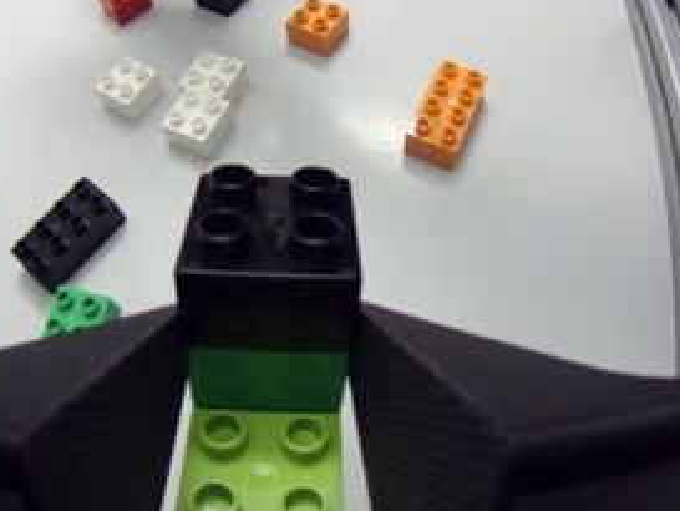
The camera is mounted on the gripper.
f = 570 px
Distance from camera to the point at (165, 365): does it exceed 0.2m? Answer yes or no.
no
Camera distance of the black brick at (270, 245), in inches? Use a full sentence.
From the lens, the black brick at (270, 245) is about 3.9in away.
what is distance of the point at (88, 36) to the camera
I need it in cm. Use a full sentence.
The estimated depth of the point at (88, 36) from the camera is 37.5cm.
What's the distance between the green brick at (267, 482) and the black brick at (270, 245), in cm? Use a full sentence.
The distance of the green brick at (267, 482) from the black brick at (270, 245) is about 4.5cm.
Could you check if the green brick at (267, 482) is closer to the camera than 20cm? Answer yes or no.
yes
